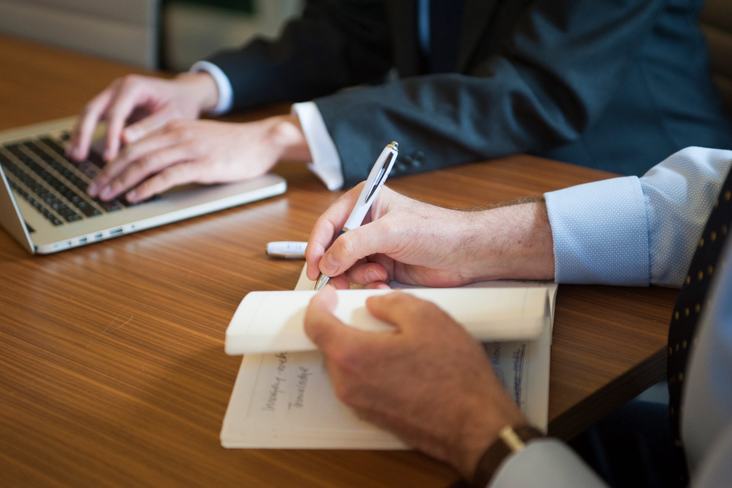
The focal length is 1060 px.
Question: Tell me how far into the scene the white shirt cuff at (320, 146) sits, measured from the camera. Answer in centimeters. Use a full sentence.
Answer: Seen from the camera, the white shirt cuff at (320, 146) lies at a depth of 101.3 centimeters.

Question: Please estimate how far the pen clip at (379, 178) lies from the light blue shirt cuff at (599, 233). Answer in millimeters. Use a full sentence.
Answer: In the real scene, the pen clip at (379, 178) and the light blue shirt cuff at (599, 233) are separated by 178 millimeters, point to point.

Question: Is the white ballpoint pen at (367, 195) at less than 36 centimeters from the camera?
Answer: No

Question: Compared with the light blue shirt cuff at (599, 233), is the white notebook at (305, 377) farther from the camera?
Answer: No

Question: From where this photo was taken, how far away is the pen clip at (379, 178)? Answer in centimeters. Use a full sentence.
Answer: Relative to the camera, the pen clip at (379, 178) sits at a depth of 81.4 centimeters.

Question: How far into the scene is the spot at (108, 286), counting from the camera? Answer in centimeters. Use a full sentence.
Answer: From where the picture was taken, the spot at (108, 286) is about 84.7 centimeters away.

